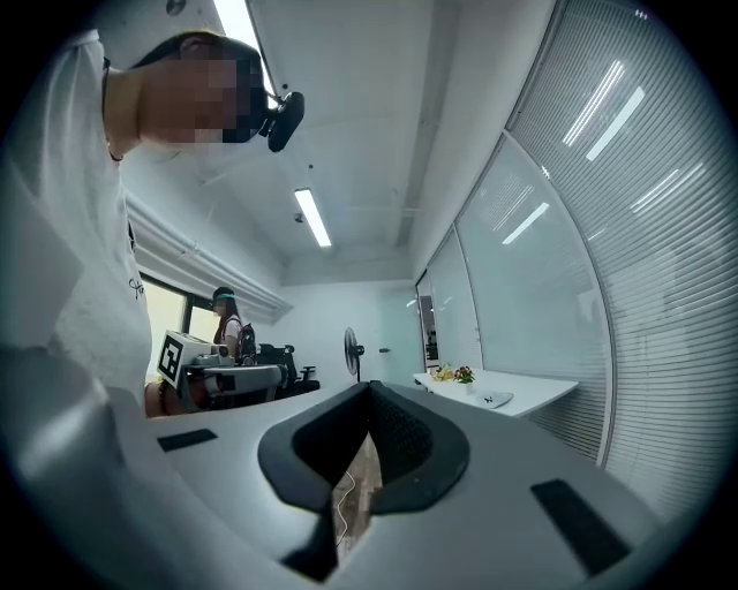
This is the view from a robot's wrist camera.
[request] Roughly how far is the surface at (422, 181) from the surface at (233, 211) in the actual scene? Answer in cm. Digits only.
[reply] 304.8
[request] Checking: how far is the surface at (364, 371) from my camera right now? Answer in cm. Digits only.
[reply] 317.9
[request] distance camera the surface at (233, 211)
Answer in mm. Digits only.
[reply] 2164
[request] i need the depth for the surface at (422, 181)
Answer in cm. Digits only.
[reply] 246.0
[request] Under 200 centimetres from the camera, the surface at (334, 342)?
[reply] Nope
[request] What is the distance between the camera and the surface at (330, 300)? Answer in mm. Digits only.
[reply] 3623
